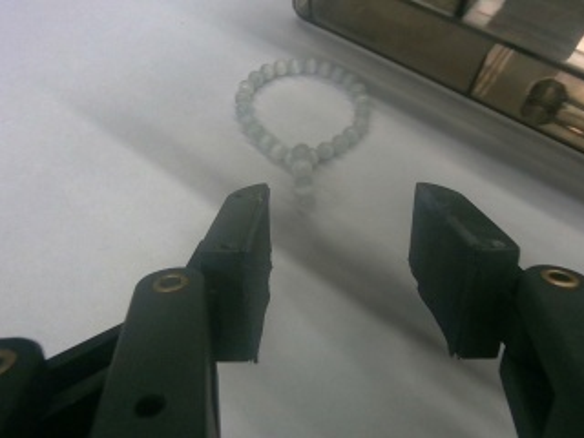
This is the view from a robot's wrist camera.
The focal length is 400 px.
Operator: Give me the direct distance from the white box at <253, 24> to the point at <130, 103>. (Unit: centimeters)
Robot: White box not visible
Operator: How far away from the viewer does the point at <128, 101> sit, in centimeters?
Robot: 15.1
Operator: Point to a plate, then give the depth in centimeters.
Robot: No plate visible
